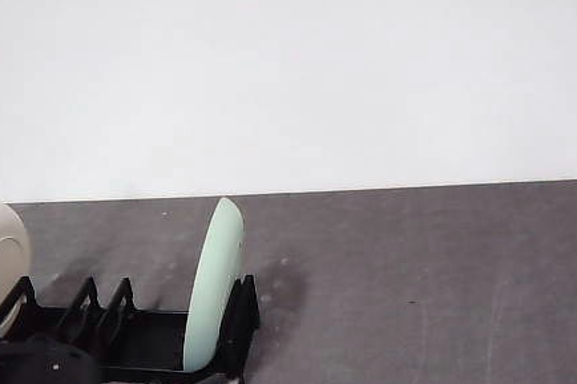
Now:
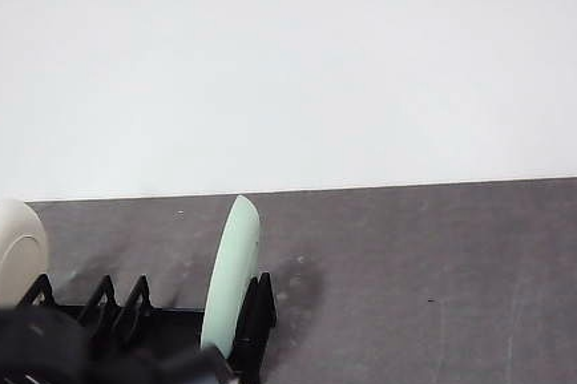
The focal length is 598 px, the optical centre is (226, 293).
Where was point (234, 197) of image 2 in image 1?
[218, 199]
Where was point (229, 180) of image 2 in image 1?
[212, 180]
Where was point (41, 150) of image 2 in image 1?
[24, 151]
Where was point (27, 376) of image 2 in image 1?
moved
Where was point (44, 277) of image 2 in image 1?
[26, 279]
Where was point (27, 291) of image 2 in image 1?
[9, 293]
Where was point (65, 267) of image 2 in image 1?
[48, 269]
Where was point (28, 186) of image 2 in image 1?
[11, 187]
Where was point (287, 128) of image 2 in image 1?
[271, 130]
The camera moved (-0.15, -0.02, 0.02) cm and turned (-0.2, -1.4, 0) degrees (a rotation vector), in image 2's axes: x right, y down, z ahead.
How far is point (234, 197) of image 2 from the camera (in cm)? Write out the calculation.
Same point in image 1: (218, 199)
Lens distortion: small
Without the rotation = (218, 199) rotated by (0.2, 1.4, 0) degrees = (233, 197)
Disparity in x = 233 - 234 = -1 px, too small to triangulate
Estimated depth: about 99.8 cm
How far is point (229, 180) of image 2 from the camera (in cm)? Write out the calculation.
Same point in image 1: (212, 180)
Lens distortion: small
Without the rotation = (212, 180) rotated by (0.2, 1.4, 0) degrees = (227, 178)
Disparity in x = 227 - 229 = -2 px, too small to triangulate
Estimated depth: about 99.1 cm
